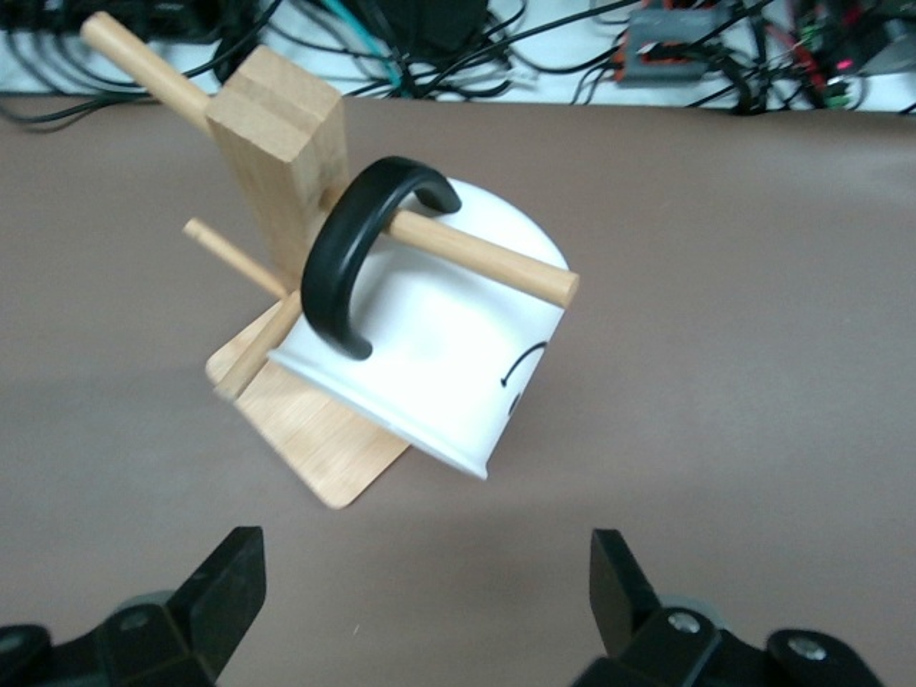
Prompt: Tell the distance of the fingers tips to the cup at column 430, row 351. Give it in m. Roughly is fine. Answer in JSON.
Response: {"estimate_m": 0.06}

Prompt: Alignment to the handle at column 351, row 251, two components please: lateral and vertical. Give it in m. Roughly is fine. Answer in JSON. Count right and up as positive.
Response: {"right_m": -0.02, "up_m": 0.09}

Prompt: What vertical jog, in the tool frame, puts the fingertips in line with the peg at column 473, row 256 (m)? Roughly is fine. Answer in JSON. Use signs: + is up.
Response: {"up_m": 0.09}

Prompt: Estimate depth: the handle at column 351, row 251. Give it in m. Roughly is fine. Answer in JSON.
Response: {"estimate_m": 0.15}

